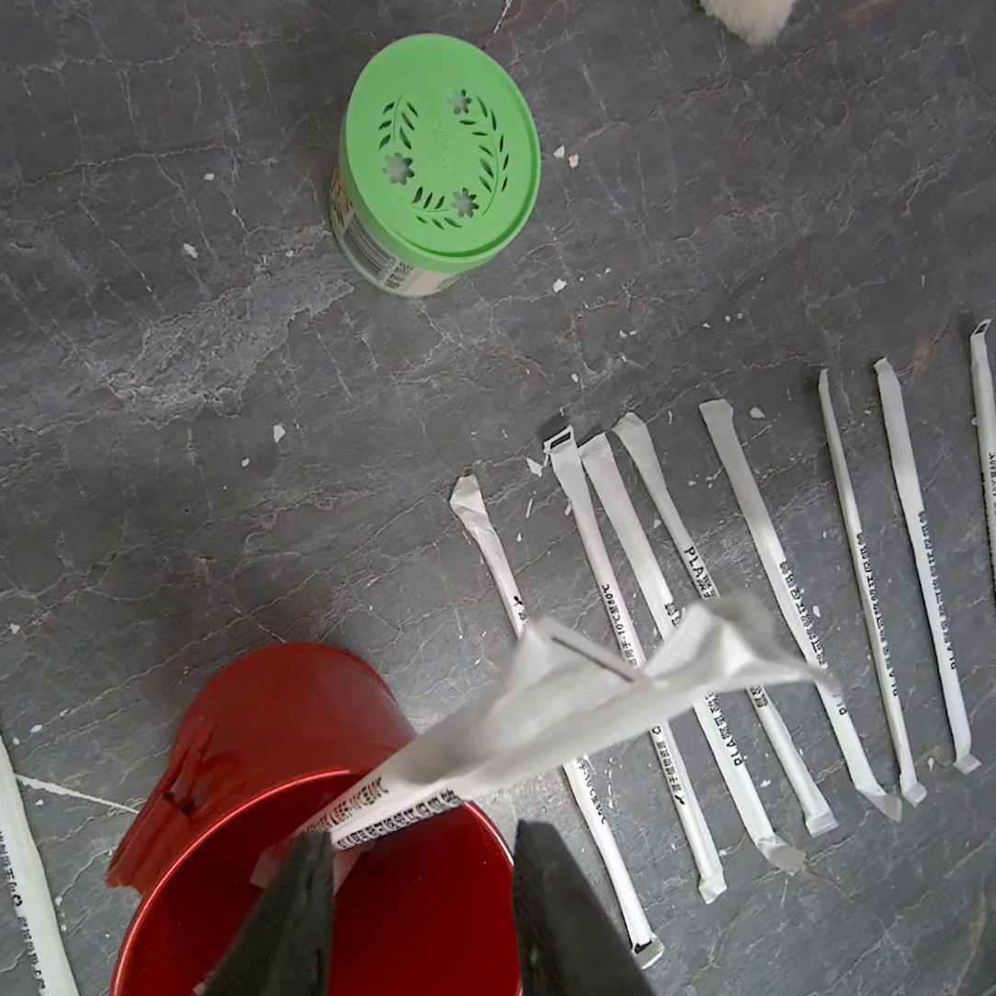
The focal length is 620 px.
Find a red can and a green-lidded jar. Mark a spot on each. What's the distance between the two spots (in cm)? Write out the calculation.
Red can: at (294, 722), depth ~ 17.0 cm
Green-lidded jar: at (436, 172), depth ~ 20.4 cm
Difference in the image plane ~ 16.4 cm
Depth difference = 20.4 - 17.0 = 3.4 cm
Distance = sqrt(difference in the image plane**2 + depth difference**2) = sqrt(16.4**2 + 3.4**2) = 16.7 cm
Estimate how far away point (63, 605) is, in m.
0.220
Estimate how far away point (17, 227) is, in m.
0.212
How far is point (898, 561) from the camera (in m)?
0.341
